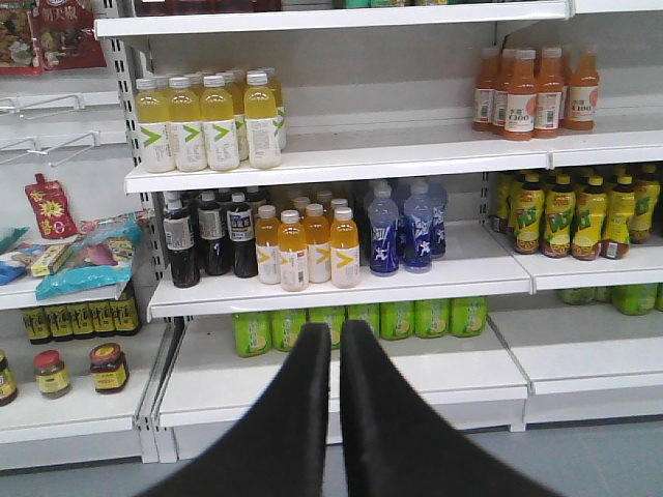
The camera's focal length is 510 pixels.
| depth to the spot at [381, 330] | 4.7 ft |
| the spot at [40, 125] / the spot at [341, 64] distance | 2.5 ft |
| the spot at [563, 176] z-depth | 4.2 ft |
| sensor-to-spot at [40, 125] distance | 4.3 ft |
